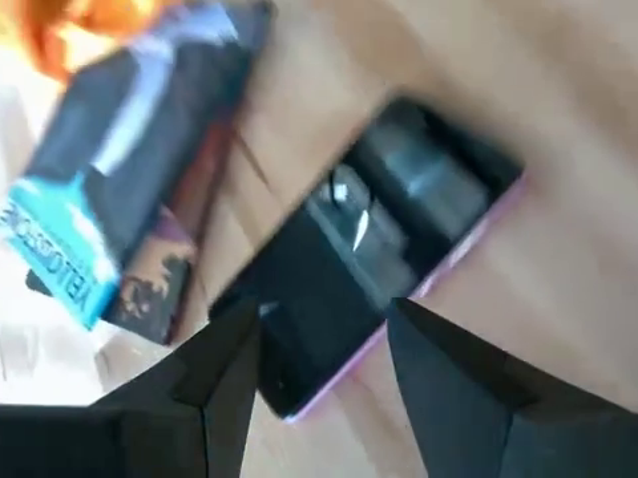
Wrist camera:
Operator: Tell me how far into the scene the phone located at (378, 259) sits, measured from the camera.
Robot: 19.3 centimetres
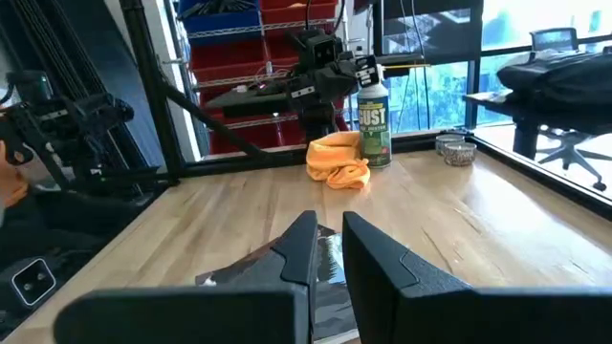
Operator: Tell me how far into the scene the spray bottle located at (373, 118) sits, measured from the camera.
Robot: 64.1 centimetres
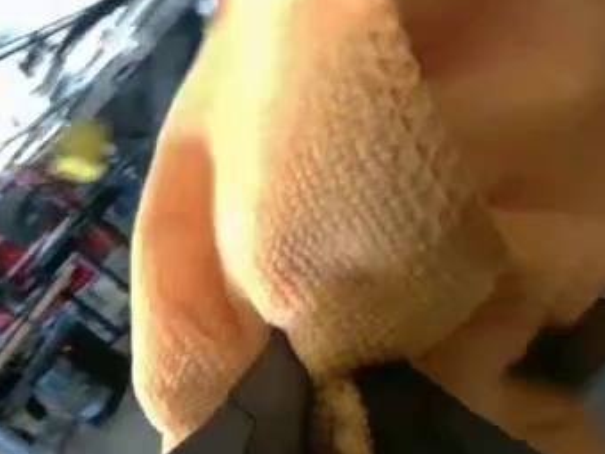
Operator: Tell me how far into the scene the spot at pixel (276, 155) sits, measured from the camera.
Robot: 8.8 centimetres
